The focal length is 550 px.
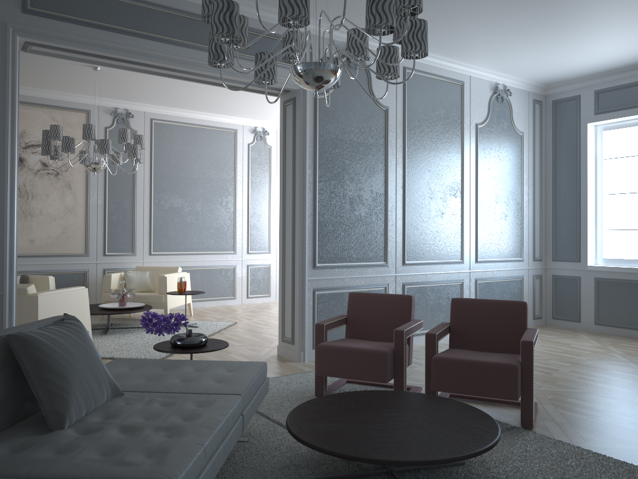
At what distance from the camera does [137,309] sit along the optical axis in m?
5.73

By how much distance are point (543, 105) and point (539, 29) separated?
1.97m

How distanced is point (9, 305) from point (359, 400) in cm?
216

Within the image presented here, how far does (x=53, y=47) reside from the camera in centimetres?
347

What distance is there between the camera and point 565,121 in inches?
245

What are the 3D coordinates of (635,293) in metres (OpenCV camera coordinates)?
(3.20, 0.64, 5.59)

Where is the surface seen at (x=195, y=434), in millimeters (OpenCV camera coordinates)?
(-396, 654, 1769)

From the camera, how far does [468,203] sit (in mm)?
5627

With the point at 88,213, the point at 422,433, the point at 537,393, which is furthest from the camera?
the point at 88,213

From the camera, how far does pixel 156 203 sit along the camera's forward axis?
7457 mm

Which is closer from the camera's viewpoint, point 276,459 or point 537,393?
point 276,459

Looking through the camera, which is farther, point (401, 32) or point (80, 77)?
point (80, 77)

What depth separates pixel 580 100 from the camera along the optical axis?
6.08 m

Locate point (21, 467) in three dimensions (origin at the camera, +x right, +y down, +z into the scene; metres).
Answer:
(-0.81, 0.65, 1.50)

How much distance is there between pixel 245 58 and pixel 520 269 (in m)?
3.82

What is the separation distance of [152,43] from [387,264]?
104 inches

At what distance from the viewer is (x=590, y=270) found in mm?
5972

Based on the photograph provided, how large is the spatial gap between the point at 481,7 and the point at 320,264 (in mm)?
2344

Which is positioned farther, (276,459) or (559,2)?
(559,2)

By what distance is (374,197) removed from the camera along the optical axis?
4.90m

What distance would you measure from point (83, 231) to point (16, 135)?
3.85 m

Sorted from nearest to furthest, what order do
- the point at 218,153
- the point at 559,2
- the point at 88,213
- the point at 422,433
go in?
the point at 422,433 → the point at 559,2 → the point at 88,213 → the point at 218,153

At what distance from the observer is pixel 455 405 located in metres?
2.51
